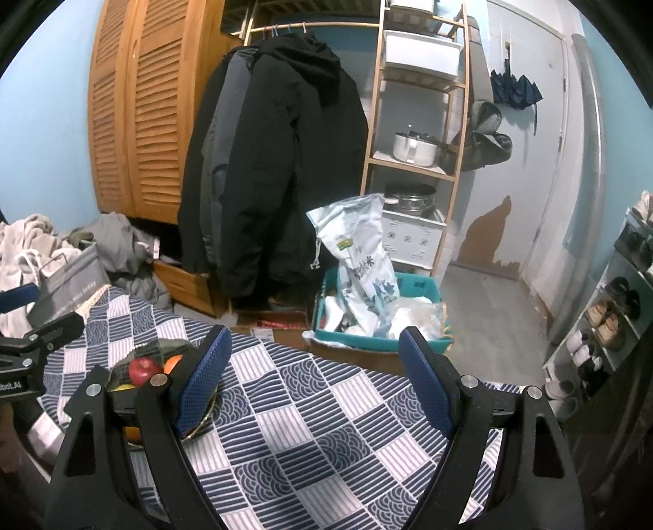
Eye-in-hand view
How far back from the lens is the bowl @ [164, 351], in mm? Approx. 441mm.
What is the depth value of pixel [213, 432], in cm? Approx. 31.2cm.
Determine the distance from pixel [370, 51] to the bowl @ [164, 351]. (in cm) Approx. 121.7cm.
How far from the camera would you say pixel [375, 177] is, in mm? Approx. 954mm.
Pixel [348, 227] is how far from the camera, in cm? Approx. 59.7cm.
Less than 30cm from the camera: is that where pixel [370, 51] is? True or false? False.
